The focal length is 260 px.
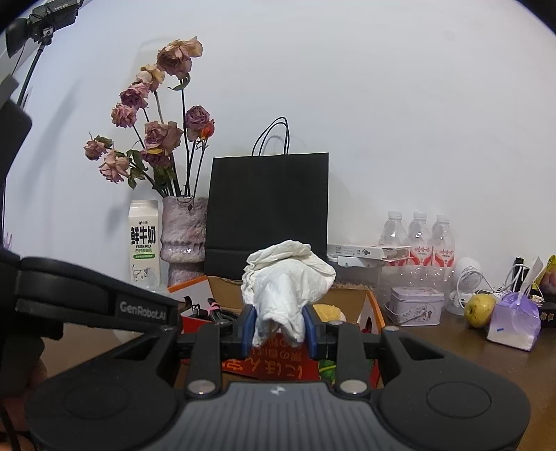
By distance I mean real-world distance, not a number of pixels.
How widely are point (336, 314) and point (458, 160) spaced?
0.53 metres

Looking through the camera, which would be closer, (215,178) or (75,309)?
(75,309)

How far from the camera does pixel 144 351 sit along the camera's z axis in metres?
0.07

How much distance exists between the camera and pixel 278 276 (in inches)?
5.74

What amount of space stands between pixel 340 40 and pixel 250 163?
1.576 ft

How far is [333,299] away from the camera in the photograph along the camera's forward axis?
1.519ft

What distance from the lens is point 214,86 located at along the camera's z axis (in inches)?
24.29

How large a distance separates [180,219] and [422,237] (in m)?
0.55

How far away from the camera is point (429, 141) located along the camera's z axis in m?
0.52

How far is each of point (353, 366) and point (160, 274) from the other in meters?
0.56

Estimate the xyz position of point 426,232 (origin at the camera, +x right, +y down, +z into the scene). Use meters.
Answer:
(0.347, -0.042, 0.535)

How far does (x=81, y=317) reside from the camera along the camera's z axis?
0.219ft

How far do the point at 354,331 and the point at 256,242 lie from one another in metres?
0.43

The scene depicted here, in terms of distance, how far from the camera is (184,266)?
0.55 meters

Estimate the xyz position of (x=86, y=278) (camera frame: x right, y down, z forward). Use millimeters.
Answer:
(-65, 9, 70)

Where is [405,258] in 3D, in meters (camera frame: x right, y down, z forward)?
(0.261, 0.016, 0.489)

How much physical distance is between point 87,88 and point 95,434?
4.241 feet

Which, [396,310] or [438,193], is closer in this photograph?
[396,310]

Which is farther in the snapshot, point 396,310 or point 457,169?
point 457,169

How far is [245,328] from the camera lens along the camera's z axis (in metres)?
0.10

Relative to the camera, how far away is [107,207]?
726mm

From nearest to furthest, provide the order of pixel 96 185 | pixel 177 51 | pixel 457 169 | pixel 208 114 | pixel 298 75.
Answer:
pixel 177 51, pixel 208 114, pixel 457 169, pixel 298 75, pixel 96 185

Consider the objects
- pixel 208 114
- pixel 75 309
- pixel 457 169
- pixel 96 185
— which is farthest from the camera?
pixel 96 185
